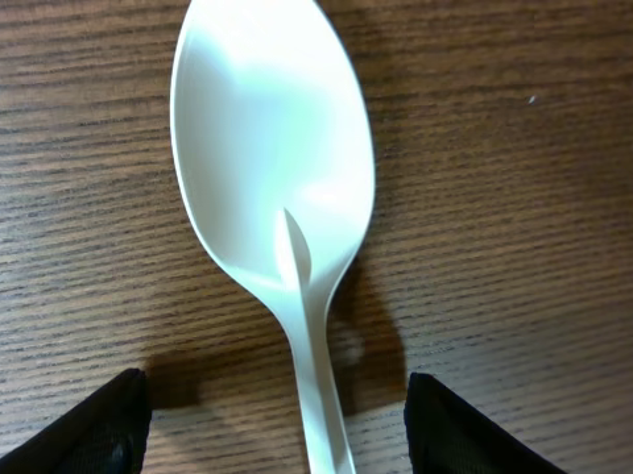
In this image, the depth of the point at (144, 121) is roughly nine centimetres.
The straight-line distance between the point at (533, 142) and the point at (144, 121) is nine centimetres.
The point at (86, 37) lies at roughly eight centimetres from the camera.
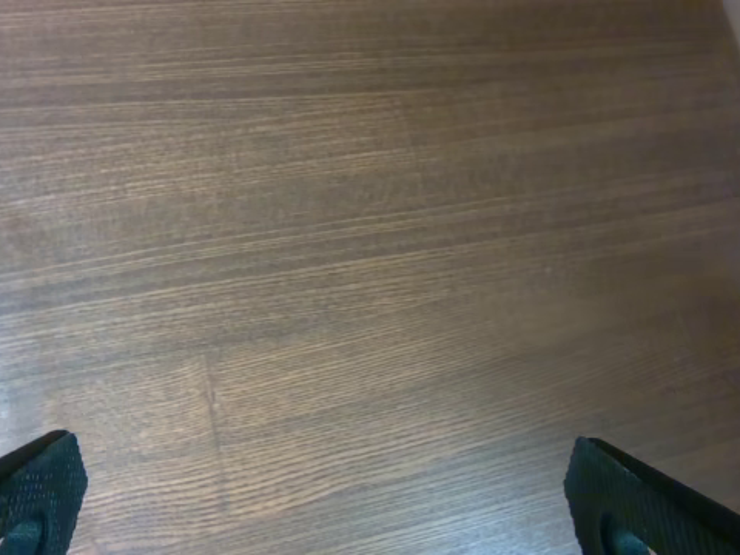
In this image, the depth of the point at (233, 128) is roughly thirty-three centimetres.
The straight-line distance between the point at (233, 128) and the point at (236, 370) is sixteen centimetres.
The point at (59, 486) lies at roughly eight centimetres from the camera.
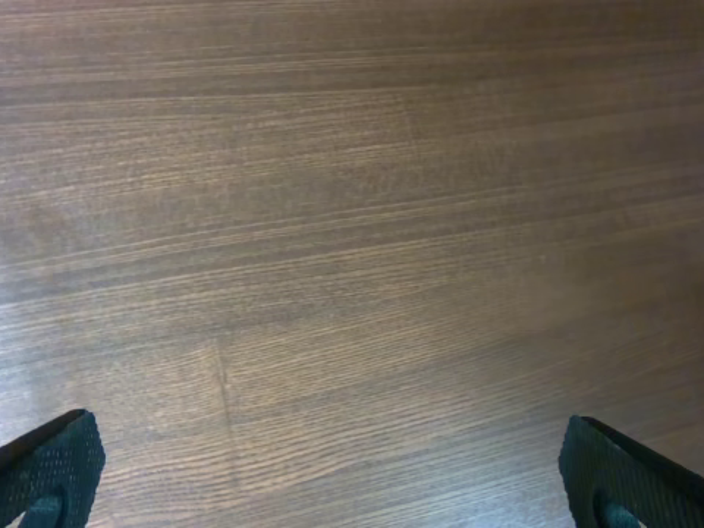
In this image, the depth of the point at (618, 253) is roughly thirty-eight centimetres.
The straight-line distance between the point at (165, 368) and the point at (88, 151) is fifteen centimetres.
The point at (165, 368) lies at roughly twenty-nine centimetres from the camera.
